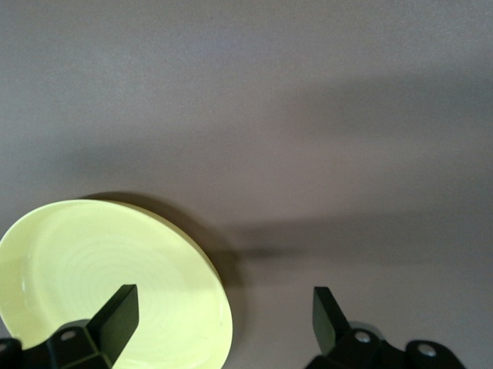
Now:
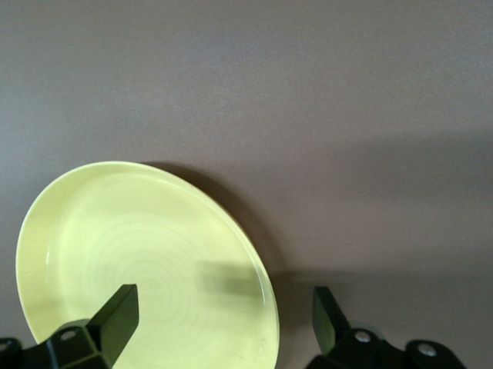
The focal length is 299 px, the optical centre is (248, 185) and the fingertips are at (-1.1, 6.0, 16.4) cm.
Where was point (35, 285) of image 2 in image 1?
[15, 310]
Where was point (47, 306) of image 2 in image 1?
[30, 323]
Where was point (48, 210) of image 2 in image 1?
[14, 247]
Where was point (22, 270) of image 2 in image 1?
[1, 300]
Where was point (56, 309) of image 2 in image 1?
[40, 324]
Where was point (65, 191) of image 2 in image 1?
[30, 230]
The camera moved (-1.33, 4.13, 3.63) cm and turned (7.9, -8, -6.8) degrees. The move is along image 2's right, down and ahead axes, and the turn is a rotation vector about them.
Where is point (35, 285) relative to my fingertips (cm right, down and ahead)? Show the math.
Match in image 1: (15, 310)
Lens distortion: small
Corrected for the turn = (15, 310) rotated by (-7.9, 8, 6.8) degrees = (50, 320)
Parallax in y = 320 − 285 = 35 px
Pixels from centre = 320 − 185 = 135 px
Depth = (focal length × move down − pixels from centre × move ahead) ÷ parallax = (299 × 4.13 − 135 × 3.63) ÷ 35 = (1234.87 − 490.05) ÷ 35 = 744.82 ÷ 35 = 21.3 cm
Right of the camera ≈ -15.4 cm
Down from the camera ≈ 7.3 cm
From the fingertips = (right, down, depth) − fingertips = (-15.4, 7.3, 21.3) − (-1.1, 6.0, 16.4) = (-14.3, 1.3, 4.9) cm
Between the fingers? no
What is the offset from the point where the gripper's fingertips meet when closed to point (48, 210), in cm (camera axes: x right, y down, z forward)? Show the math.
Match in image 1: (14, 247)
Lens distortion: small
Corrected for the turn = (14, 247) rotated by (-7.9, 8, 6.8) degrees = (62, 259)
Parallax in y = 259 − 210 = 49 px
Pixels from centre = 259 − 185 = 74 px
Depth = (focal length × move down − pixels from centre × move ahead) ÷ parallax = (299 × 4.13 − 74 × 3.63) ÷ 49 = (1234.87 − 268.62) ÷ 49 = 966.25 ÷ 49 = 19.7 cm
Right of the camera ≈ -13.4 cm
Down from the camera ≈ 1.6 cm
From the fingertips = (right, down, depth) − fingertips = (-13.4, 1.6, 19.7) − (-1.1, 6.0, 16.4) = (-12.3, -4.4, 3.3) cm
Between the fingers? no
